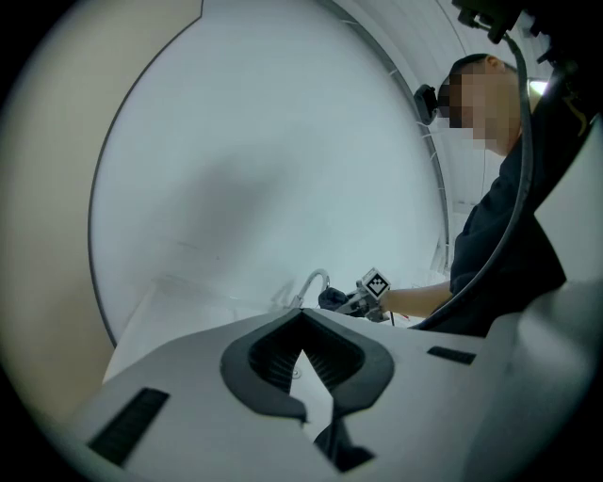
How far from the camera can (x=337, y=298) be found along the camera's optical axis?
16.97 inches

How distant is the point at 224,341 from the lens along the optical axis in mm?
61

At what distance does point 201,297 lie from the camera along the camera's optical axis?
1.338 ft

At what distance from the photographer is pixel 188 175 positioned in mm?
350

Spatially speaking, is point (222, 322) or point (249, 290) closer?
point (222, 322)

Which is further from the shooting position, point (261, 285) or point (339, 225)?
point (339, 225)

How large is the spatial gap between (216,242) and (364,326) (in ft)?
1.576

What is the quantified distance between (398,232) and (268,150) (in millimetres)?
1082

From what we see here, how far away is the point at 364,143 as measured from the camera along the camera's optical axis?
0.681m

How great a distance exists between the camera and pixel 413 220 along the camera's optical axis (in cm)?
115.8

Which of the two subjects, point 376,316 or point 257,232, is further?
point 257,232

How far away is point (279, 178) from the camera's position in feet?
1.632

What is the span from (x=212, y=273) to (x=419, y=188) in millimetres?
1795

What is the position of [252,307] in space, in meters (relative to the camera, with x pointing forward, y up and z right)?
(0.520, -0.270, -0.194)

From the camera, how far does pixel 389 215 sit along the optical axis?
0.900 m

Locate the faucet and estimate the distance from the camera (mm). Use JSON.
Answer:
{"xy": [307, 284], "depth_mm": 559}

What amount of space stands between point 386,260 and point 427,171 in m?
1.304

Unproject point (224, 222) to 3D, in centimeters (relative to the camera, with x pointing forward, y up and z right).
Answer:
(43.6, 5.5, -25.4)
